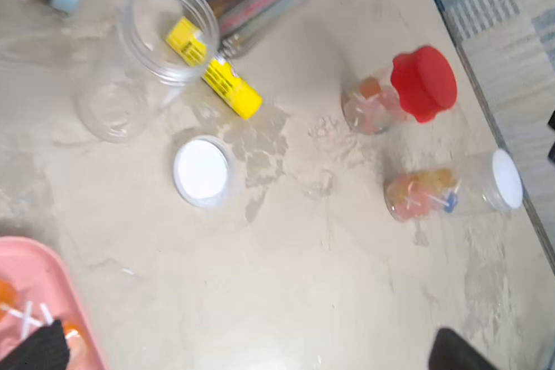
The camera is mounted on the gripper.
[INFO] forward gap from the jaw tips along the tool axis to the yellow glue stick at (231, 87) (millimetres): 246
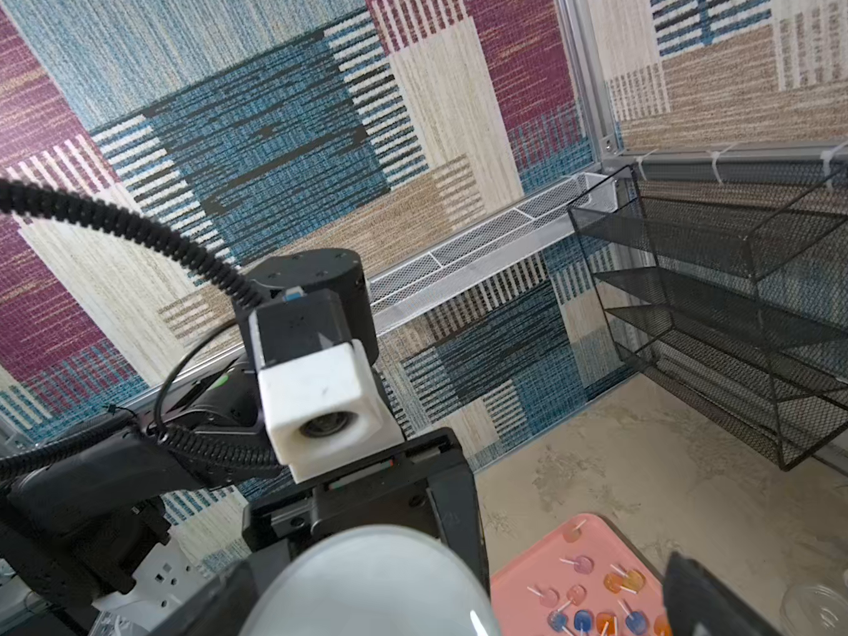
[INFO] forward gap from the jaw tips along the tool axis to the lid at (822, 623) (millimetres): 159
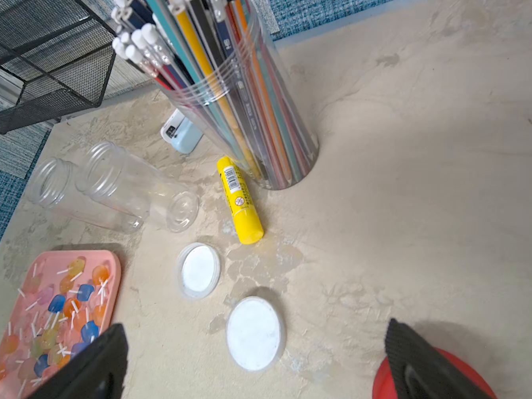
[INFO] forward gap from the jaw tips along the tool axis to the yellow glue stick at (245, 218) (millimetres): 165
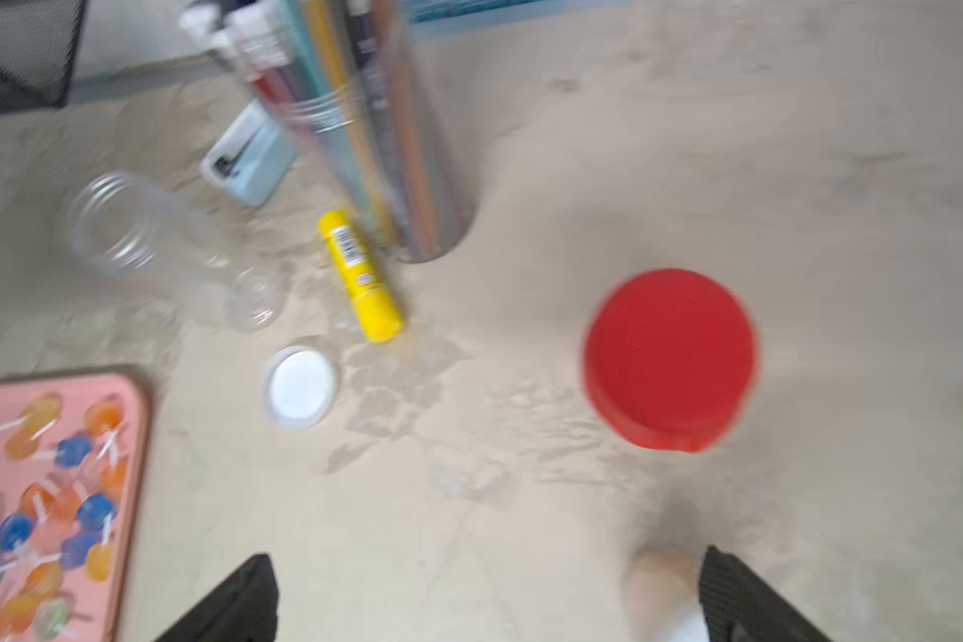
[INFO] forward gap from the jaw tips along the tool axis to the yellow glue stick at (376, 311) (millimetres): 218
